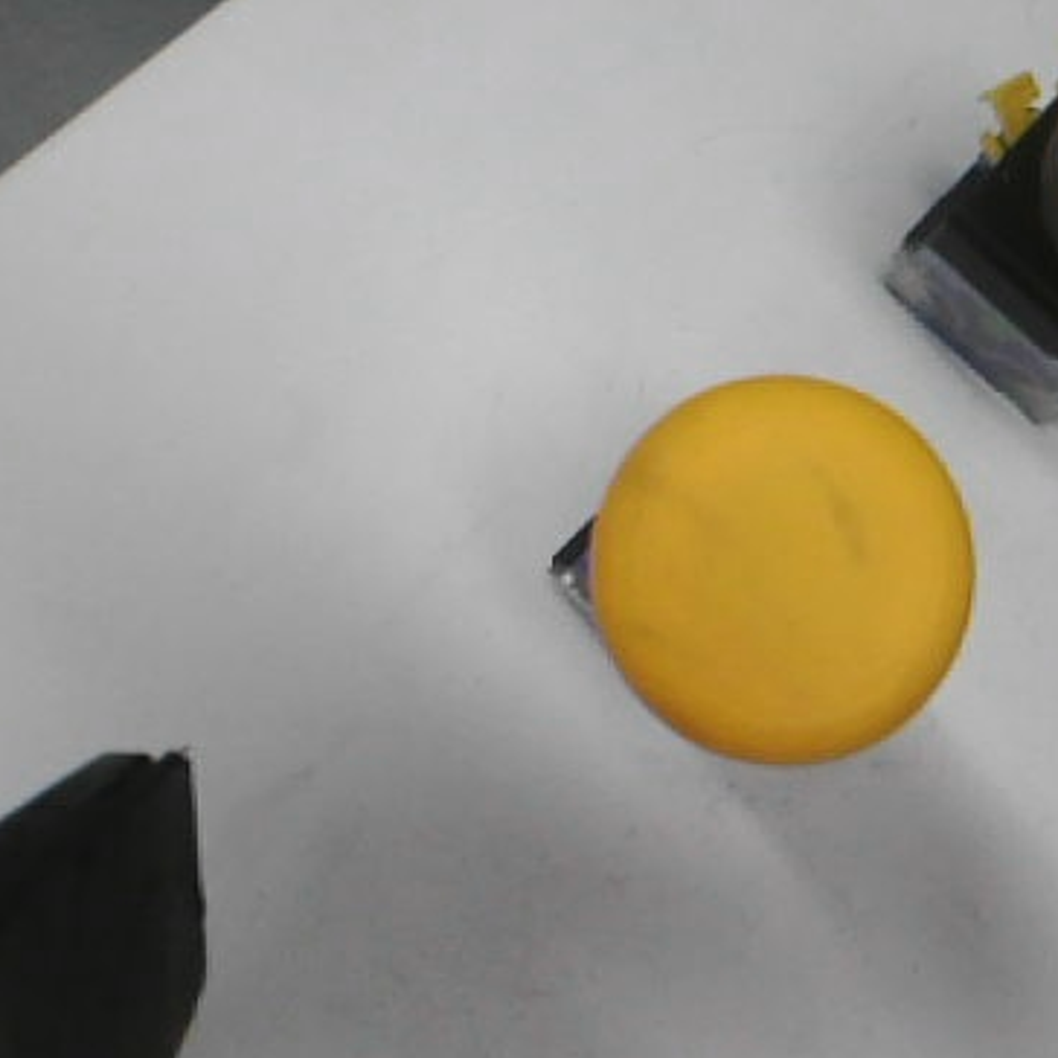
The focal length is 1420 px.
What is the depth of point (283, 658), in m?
0.205
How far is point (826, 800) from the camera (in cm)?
21.0
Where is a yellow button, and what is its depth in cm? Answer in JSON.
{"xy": [783, 550], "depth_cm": 13.8}
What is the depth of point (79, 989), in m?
0.086
